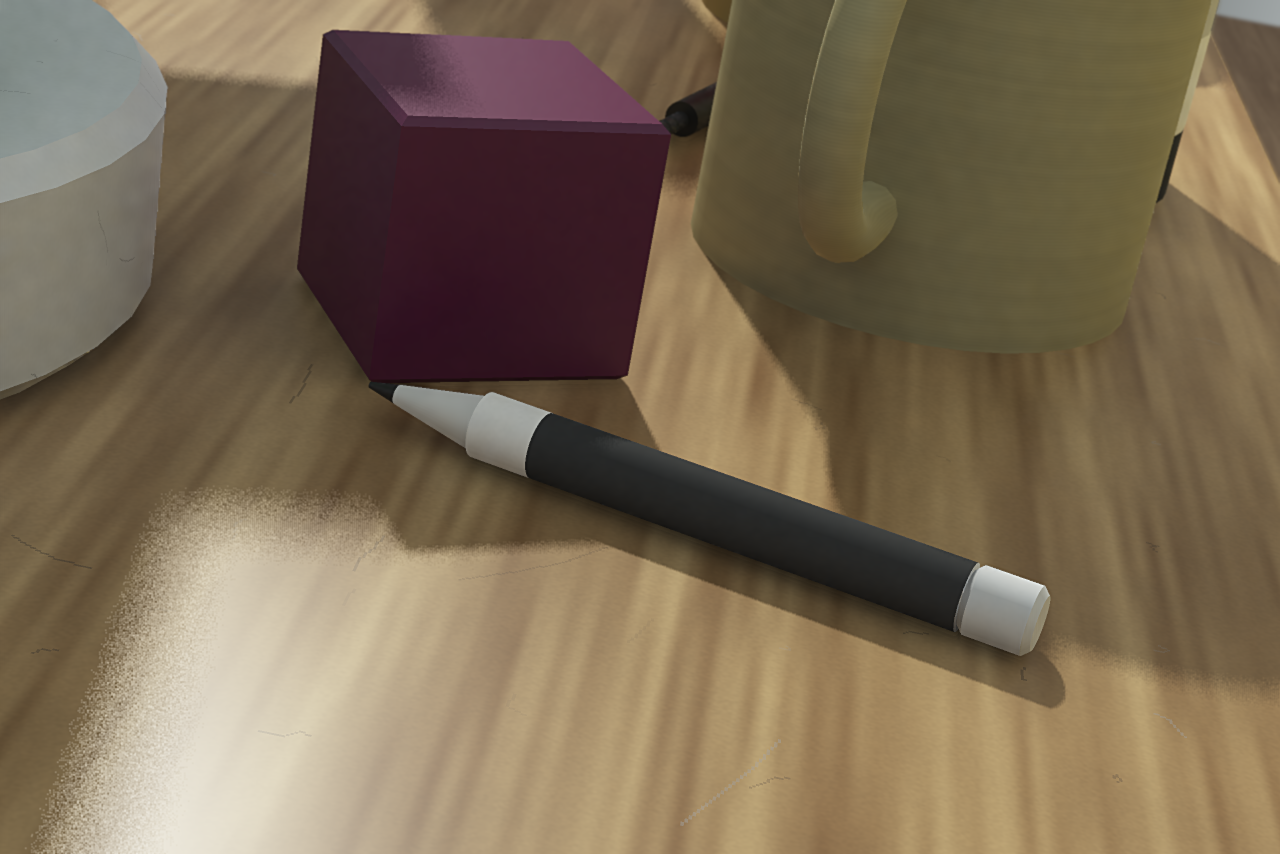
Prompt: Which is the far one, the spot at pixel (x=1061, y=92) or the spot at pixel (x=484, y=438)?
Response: the spot at pixel (x=1061, y=92)

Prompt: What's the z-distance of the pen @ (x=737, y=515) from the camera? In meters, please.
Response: about 0.298m

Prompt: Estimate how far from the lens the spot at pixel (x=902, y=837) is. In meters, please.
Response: about 0.250m

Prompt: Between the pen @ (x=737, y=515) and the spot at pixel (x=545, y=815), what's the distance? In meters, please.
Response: about 0.067m

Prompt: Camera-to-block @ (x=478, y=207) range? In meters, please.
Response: about 0.325m

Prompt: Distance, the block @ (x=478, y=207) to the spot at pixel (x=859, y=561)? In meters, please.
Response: about 0.077m

